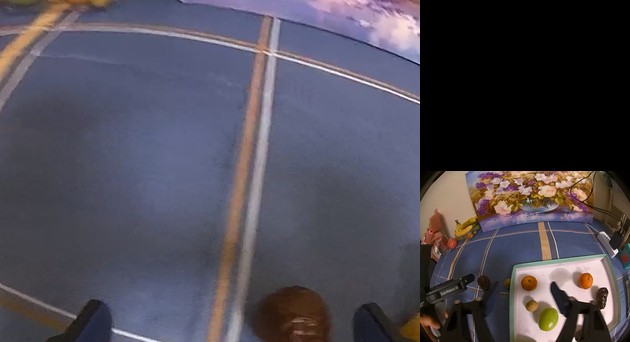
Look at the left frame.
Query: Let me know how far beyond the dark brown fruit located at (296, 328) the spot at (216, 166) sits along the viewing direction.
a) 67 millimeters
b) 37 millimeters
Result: a)
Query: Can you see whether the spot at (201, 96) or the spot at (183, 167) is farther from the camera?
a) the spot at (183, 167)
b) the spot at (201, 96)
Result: b)
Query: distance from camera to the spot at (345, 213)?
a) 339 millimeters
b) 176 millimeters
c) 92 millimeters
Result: b)
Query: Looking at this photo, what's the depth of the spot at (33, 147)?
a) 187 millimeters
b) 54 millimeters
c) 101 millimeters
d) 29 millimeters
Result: a)
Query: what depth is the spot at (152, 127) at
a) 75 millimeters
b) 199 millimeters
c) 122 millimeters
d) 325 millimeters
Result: b)
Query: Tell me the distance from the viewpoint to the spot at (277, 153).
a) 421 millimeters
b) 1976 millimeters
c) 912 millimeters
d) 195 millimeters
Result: d)
